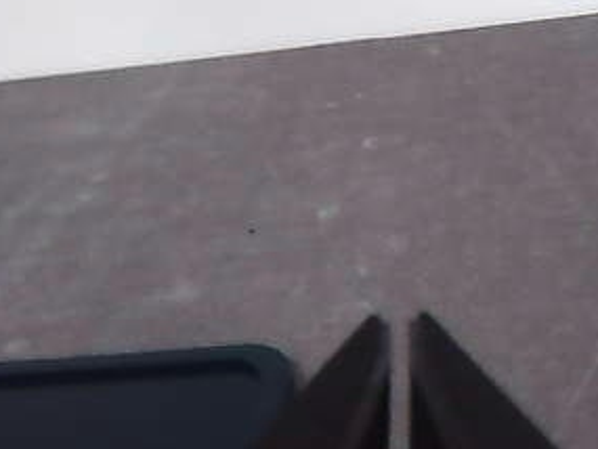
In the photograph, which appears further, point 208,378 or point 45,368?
point 45,368

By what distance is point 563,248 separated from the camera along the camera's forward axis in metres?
0.432

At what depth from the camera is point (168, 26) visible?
756 millimetres

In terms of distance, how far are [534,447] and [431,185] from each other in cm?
42.5

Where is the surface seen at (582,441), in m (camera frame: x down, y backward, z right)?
(0.074, -0.329, 0.097)

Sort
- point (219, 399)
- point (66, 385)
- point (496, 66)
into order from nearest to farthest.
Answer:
point (219, 399) → point (66, 385) → point (496, 66)

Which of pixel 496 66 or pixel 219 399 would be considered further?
pixel 496 66

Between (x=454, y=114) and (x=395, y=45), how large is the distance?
149mm

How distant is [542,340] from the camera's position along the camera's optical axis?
378 millimetres

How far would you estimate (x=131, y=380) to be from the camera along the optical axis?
398mm

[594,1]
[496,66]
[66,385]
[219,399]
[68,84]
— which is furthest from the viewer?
[68,84]

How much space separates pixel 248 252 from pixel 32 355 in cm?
10.8

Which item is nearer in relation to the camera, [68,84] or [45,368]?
[45,368]

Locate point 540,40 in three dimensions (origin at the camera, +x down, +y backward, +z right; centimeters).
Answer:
(-13.4, -67.3, 17.6)

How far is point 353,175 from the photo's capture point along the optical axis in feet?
1.757

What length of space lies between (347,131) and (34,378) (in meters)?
0.255

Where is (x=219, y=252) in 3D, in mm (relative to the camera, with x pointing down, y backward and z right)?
(14, -486, -39)

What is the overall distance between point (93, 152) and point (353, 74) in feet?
0.613

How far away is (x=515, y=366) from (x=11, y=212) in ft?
1.072

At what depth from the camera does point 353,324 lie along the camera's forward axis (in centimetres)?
41.2

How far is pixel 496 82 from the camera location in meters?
0.618

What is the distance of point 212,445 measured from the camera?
14.02 inches

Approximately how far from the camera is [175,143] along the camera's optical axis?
621 millimetres
